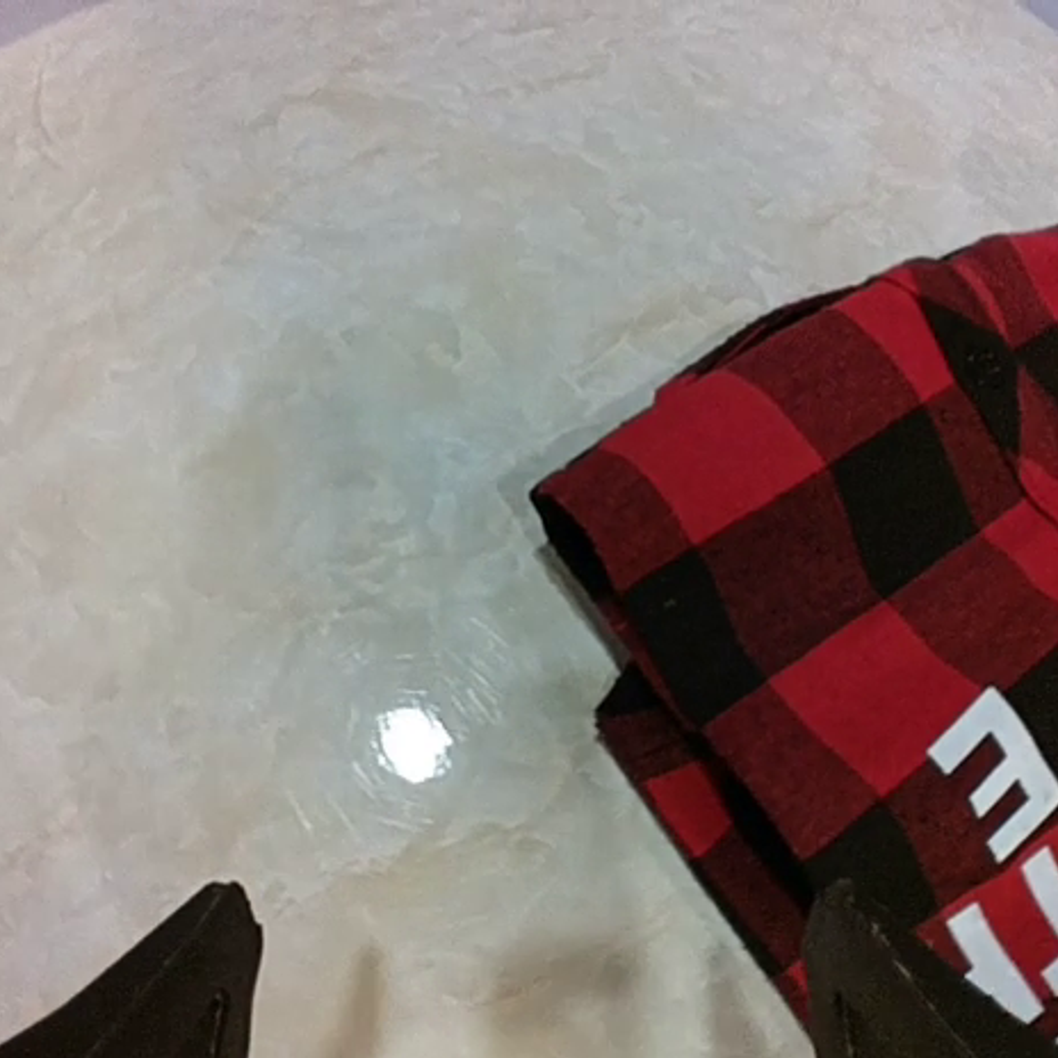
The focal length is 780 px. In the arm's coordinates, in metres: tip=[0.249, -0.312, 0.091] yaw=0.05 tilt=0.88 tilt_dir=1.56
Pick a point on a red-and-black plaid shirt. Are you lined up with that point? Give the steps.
Red-and-black plaid shirt: at (915, 557)
Going straight down, the gripper lands at: (500, 911)
Error right in the image ~ 0.102 m
Error up in the image ~ 0.081 m
Image right, in the arm's axes = (cos(yaw), sin(yaw)) = (cos(0.05), sin(0.05)) = (0.999, 0.050)
Image up, in the arm's axes = (-sin(yaw), cos(yaw)) = (-0.050, 0.999)
Move = error right * image right + error up * image up = 0.102 * (0.999, 0.050) + 0.081 * (-0.050, 0.999) = (0.098, 0.086) m
Goal = tip + move = (0.249, -0.312) + (0.098, 0.086) = (0.347, -0.226) m
Length of the move = sqrt(0.098**2 + 0.086**2) = 0.130 m
Lined up (within 0.02 m)? 0.130 >= 0.02, so no
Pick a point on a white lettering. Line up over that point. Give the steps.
White lettering: at (993, 719)
Going straight down, the gripper lands at: (500, 911)
Error right in the image ~ 0.113 m
Error up in the image ~ 0.036 m
Image right, in the arm's axes = (cos(yaw), sin(yaw)) = (cos(0.05), sin(0.05)) = (0.999, 0.050)
Image up, in the arm's axes = (-sin(yaw), cos(yaw)) = (-0.050, 0.999)
Move = error right * image right + error up * image up = 0.113 * (0.999, 0.050) + 0.036 * (-0.050, 0.999) = (0.111, 0.042) m
Goal = tip + move = (0.249, -0.312) + (0.111, 0.042) = (0.360, -0.270) m
Length of the move = sqrt(0.111**2 + 0.042**2) = 0.119 m
Lined up already (within 0.02 m)? 0.119 >= 0.02, so no
